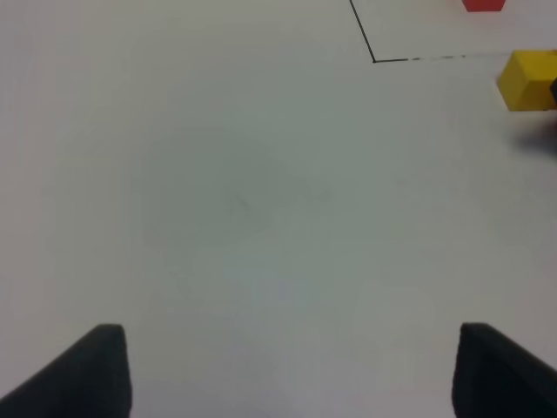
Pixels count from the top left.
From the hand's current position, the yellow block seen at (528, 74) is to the right.
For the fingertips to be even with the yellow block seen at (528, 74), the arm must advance 373 mm.
